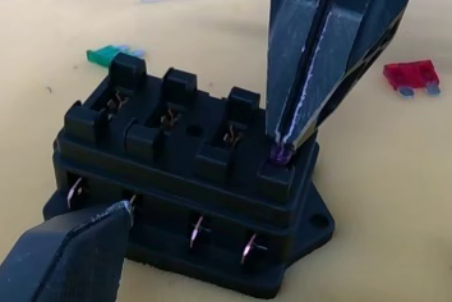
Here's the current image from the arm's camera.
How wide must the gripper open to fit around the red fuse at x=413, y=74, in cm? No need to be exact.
2 centimeters
